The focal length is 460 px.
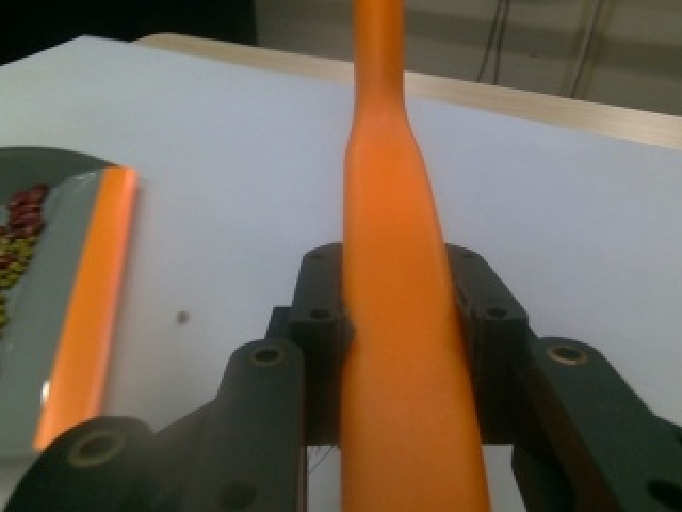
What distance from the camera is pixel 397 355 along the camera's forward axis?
0.08 m

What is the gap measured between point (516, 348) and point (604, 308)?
0.14 m

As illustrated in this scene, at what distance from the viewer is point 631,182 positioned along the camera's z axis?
262 mm

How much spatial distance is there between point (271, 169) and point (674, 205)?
0.23 metres

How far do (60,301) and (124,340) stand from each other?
0.04 meters

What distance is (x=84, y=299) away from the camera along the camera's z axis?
0.20m

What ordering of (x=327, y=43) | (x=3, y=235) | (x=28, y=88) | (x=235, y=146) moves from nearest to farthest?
(x=3, y=235), (x=235, y=146), (x=28, y=88), (x=327, y=43)

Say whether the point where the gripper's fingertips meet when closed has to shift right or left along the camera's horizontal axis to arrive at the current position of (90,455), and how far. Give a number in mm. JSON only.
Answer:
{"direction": "left", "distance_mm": 41}

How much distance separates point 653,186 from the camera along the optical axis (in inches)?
10.19

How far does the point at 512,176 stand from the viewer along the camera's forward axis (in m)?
0.27

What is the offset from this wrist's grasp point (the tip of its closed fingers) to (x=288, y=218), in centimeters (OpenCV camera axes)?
(-3.8, -2.6, 13.7)

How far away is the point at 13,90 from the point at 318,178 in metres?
0.32

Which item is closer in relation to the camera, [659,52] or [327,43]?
[659,52]

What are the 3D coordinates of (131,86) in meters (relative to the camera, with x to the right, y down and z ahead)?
(-0.182, -0.147, 0.400)

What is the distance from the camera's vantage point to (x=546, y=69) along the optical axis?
126.8 cm

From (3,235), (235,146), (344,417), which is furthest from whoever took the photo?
(235,146)

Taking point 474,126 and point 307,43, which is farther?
point 307,43

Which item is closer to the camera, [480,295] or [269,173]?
[480,295]

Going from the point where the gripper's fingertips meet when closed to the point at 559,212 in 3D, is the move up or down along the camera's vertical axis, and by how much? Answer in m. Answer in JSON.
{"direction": "up", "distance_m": 0.030}

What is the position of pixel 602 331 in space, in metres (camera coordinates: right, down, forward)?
(0.106, 0.031, 0.186)

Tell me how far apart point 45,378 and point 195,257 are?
0.08 m

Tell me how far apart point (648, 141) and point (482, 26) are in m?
1.08

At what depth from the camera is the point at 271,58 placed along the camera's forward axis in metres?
0.49

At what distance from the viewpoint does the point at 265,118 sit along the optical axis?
34.3cm

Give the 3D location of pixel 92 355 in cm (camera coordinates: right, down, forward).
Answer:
(-9.6, 3.8, 17.9)

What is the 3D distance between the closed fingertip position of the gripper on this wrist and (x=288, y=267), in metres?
0.11

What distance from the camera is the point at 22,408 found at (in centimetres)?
16.7
